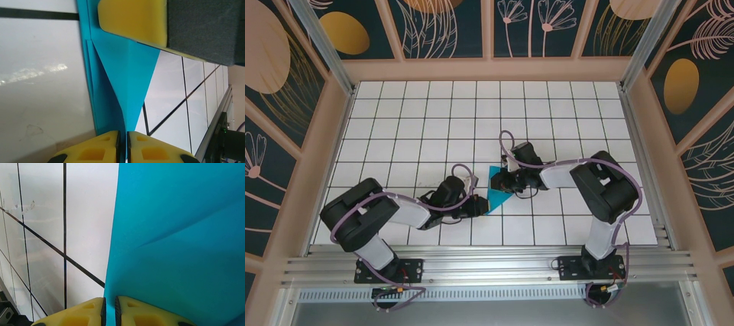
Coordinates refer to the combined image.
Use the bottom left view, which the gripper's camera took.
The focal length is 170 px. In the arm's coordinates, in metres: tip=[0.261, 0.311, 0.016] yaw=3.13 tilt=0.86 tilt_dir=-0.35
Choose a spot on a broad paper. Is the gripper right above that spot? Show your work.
Broad paper: pixel (176, 224)
Going straight down, the gripper lands at: (114, 303)
Offset right in the image ≈ 0.032 m
Offset up in the image ≈ 0.046 m
Image right, in the arm's axes = (cos(yaw), sin(yaw)) = (cos(3.13), sin(3.13)) = (-1.000, 0.012)
Image up, in the arm's axes = (-sin(yaw), cos(yaw)) = (-0.012, -1.000)
Move = offset right × image right + offset up × image up = 0.032 × (-1.000, 0.012) + 0.046 × (-0.012, -1.000) = (-0.033, -0.046) m
Goal = tip + move = (0.261, 0.311) + (-0.033, -0.046) = (0.228, 0.265) m
Length of the move = √((-0.033)² + (-0.046)²) = 0.057 m
Lined up (within 0.02 m)? 0.057 ≥ 0.02, so no
